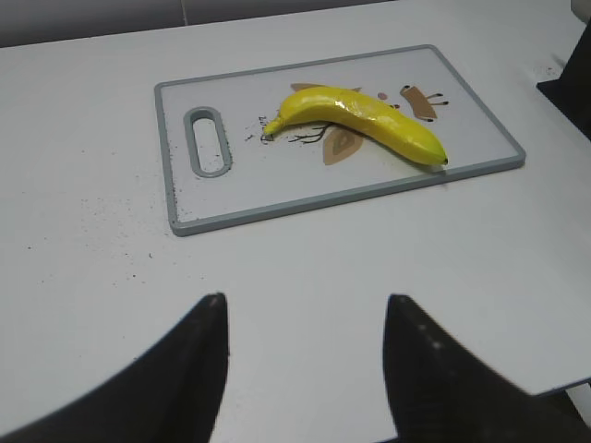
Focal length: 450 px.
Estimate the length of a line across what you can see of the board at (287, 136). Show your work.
Physical size ≈ 35.8 cm
Edges: (163, 161), (478, 98)
Apparent size = √((478 − 163)² + (161 − 98)²) = 321 px
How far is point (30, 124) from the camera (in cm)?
52.3
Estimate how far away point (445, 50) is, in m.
0.592
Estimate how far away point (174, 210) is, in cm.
42.9
